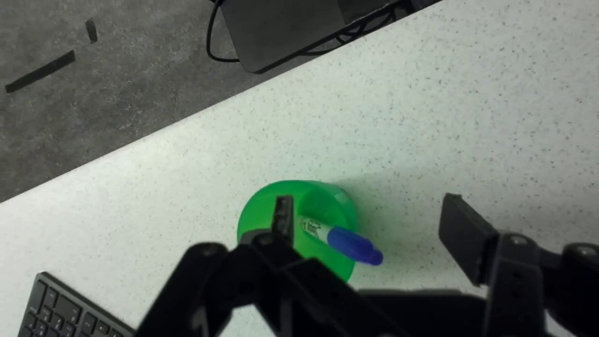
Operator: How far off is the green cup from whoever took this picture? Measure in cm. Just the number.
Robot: 22.1
